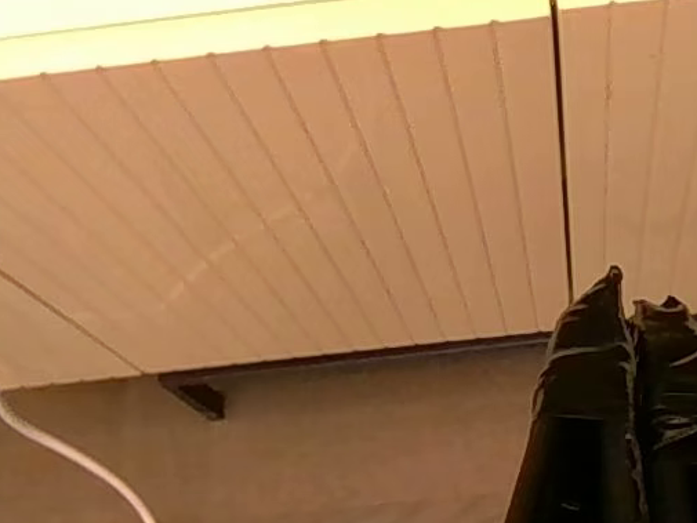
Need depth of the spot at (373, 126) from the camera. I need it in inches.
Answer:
Approximately 16.8 in.
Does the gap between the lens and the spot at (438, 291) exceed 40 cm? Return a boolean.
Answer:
true
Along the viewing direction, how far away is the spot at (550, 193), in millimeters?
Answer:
476 mm.
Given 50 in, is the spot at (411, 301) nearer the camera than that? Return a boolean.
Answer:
true
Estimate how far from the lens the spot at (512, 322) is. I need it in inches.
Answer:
Estimated at 24.8 in.
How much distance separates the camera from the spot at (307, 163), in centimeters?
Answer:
It's about 45.5 cm away.
